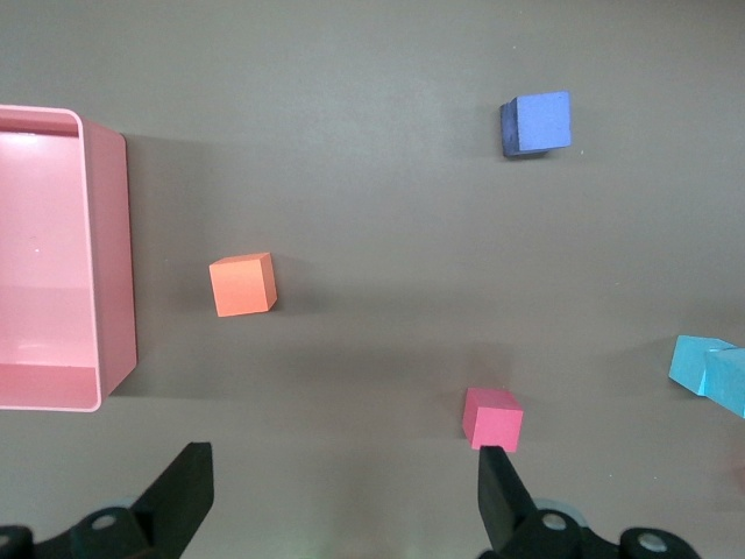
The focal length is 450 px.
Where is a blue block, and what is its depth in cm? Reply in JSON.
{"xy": [537, 121], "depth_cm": 49.2}
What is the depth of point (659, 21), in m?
0.530
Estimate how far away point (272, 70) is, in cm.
52.9
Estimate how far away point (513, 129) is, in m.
0.509
